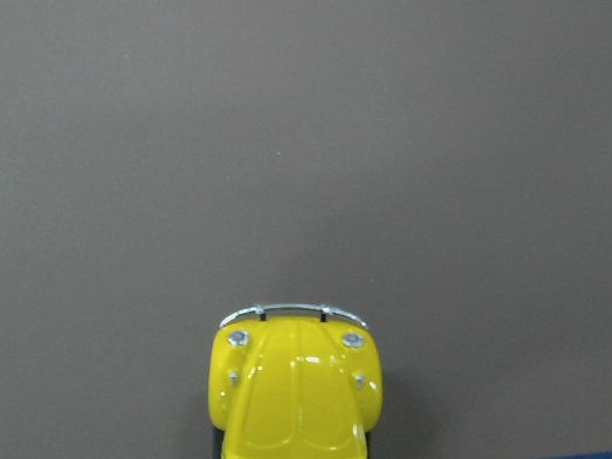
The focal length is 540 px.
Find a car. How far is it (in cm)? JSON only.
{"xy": [295, 377], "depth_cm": 13.8}
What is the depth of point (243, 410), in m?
0.137
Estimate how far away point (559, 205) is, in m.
0.210
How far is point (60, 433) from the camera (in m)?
0.188
